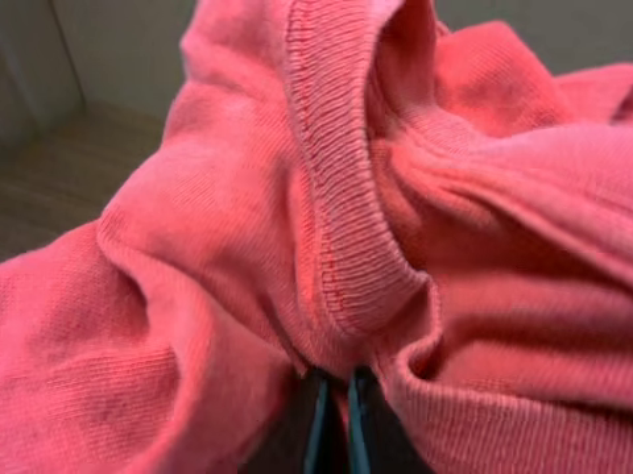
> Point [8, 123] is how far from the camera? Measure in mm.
The depth is 351 millimeters.
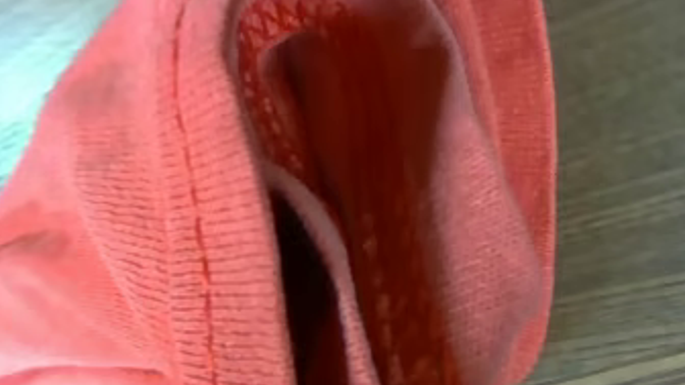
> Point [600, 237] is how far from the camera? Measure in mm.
The depth is 174 millimeters.
